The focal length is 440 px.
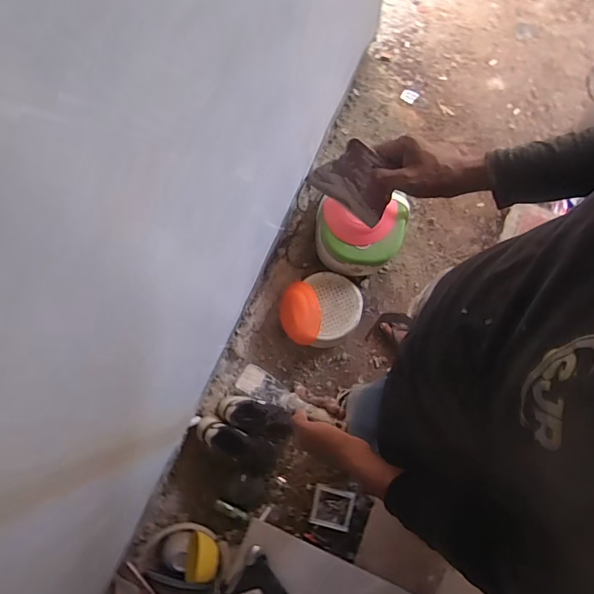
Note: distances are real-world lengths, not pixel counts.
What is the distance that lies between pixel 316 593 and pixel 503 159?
136.3 cm

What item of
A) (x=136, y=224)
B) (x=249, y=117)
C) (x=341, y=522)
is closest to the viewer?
(x=136, y=224)

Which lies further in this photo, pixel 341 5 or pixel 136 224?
pixel 341 5

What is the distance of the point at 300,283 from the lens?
139.2cm

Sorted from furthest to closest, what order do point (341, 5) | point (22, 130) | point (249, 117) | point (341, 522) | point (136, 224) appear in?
point (341, 522), point (341, 5), point (249, 117), point (136, 224), point (22, 130)

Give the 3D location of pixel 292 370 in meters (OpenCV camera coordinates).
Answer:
(-0.016, 0.248, 1.498)

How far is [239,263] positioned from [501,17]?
1.341m

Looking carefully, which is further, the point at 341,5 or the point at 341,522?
the point at 341,522

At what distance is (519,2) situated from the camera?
1.563 m

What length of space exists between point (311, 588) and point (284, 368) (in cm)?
66.2

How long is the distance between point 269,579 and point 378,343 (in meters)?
0.784

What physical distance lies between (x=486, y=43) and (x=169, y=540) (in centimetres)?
195.5

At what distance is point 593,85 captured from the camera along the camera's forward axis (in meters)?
1.532

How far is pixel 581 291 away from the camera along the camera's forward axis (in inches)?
11.71

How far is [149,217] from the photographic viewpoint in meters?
0.585

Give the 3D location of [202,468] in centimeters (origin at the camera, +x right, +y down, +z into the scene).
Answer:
(-30.7, 56.0, 144.2)

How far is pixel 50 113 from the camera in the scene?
37.0cm

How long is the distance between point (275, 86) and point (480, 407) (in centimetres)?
63.4

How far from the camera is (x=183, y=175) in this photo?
0.613 meters

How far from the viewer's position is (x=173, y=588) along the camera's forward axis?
120.6 cm

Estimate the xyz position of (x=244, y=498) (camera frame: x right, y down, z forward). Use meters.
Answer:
(-0.170, 0.650, 1.422)

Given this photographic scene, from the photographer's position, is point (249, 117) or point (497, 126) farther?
point (497, 126)

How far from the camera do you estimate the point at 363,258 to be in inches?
51.41
